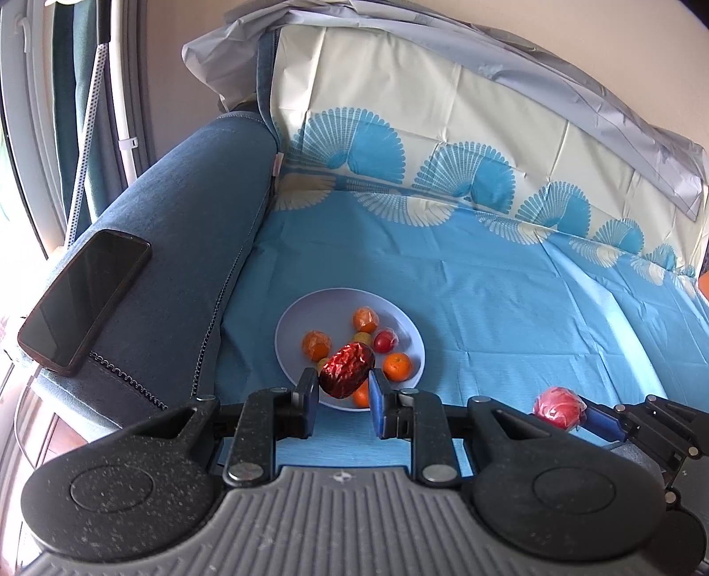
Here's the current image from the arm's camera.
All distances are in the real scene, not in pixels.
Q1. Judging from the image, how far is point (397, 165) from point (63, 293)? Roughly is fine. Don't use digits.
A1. Sixty-nine centimetres

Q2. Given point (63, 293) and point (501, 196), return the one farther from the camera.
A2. Point (501, 196)

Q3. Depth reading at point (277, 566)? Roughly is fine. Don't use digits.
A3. Four centimetres

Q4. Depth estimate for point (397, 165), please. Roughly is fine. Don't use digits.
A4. Seventy-one centimetres

